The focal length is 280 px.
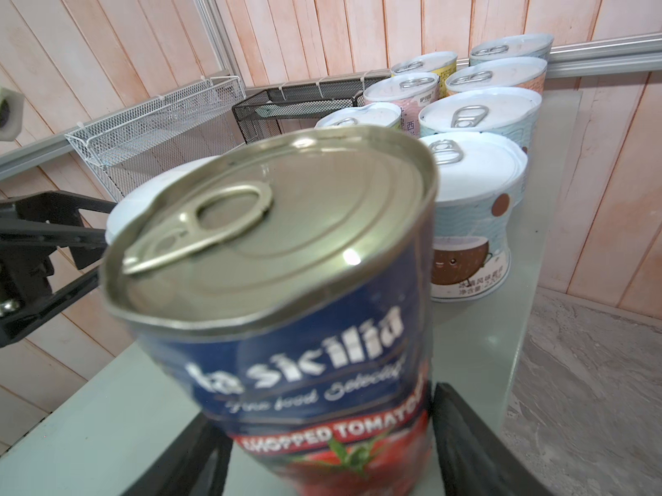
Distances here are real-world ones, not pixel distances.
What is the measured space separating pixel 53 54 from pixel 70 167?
187 mm

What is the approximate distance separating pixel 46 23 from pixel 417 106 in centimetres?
66.6

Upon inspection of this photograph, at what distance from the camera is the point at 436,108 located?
0.686ft

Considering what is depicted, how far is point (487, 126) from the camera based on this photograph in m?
0.167

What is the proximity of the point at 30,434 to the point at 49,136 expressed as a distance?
583 mm

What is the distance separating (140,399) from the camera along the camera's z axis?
158 mm

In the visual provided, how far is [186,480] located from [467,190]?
13.4 centimetres

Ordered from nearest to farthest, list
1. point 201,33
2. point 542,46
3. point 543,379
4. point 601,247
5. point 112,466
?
point 112,466
point 542,46
point 543,379
point 601,247
point 201,33

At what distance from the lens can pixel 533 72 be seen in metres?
0.211

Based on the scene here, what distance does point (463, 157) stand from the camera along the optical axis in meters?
0.146

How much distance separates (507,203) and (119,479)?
0.214 metres

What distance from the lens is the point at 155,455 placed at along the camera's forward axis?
134 millimetres

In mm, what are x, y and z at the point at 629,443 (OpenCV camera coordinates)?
(381, 233, 359)

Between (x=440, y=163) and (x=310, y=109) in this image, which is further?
(x=310, y=109)

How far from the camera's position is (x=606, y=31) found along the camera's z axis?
1.117 feet

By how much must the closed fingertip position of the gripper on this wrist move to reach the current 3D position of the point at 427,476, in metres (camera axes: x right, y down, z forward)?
(0.038, 0.031, 0.010)

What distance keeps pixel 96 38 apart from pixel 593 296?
1.052 m

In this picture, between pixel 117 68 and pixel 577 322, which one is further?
pixel 117 68

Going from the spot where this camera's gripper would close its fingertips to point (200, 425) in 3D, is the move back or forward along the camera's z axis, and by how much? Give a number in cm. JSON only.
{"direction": "back", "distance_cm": 2.0}

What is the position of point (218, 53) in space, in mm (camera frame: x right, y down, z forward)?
(-284, -460, 692)

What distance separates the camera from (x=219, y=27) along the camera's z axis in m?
0.665

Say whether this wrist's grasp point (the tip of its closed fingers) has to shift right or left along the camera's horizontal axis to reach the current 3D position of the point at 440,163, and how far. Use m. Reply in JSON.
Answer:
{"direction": "right", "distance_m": 0.060}

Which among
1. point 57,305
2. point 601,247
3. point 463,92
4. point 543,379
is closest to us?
point 57,305

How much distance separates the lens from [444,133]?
0.173m

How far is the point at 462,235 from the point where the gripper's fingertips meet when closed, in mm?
90

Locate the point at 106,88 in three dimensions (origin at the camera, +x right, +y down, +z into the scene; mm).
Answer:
(-457, -305, 557)

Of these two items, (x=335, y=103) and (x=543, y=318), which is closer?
(x=335, y=103)
